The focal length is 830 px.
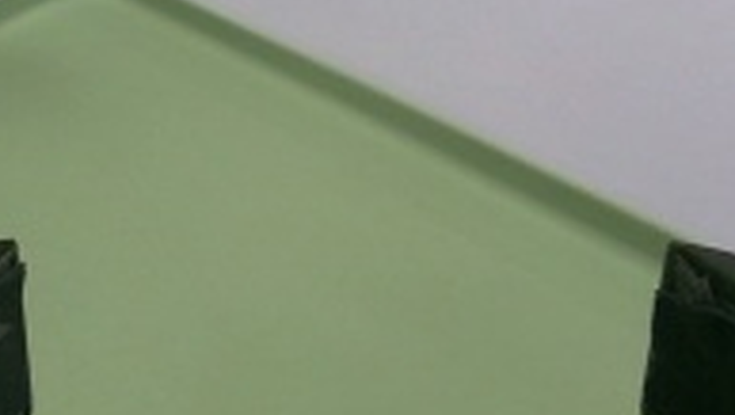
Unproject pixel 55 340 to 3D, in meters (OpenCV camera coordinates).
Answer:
(-0.095, 0.040, 0.240)

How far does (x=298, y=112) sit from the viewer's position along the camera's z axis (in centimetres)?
31.7

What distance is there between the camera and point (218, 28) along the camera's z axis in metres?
0.35

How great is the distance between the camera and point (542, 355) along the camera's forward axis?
233 mm

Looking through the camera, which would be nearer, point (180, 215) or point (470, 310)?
point (470, 310)

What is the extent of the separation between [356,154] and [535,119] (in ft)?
0.23

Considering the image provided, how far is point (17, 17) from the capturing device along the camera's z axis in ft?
1.24

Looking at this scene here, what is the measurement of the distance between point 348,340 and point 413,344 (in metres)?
0.02

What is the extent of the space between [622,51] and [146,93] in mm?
192

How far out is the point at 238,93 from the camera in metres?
0.33

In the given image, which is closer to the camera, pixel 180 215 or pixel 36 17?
pixel 180 215

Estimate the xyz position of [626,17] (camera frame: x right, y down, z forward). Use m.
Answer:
(0.107, -0.080, 0.368)

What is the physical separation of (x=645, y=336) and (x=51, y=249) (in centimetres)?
18.6

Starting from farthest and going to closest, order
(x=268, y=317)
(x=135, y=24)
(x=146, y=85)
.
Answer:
(x=135, y=24)
(x=146, y=85)
(x=268, y=317)

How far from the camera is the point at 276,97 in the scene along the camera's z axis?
0.33 metres

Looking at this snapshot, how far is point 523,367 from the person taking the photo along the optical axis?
231 millimetres

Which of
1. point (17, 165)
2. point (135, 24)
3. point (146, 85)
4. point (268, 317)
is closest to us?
point (268, 317)

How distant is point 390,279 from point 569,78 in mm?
129

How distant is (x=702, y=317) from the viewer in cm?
9.2

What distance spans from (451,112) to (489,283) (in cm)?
9.0

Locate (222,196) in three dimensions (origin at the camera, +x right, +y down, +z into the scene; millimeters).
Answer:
(-51, -4, 285)

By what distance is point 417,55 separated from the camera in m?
0.35

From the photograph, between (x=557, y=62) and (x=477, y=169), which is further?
(x=557, y=62)
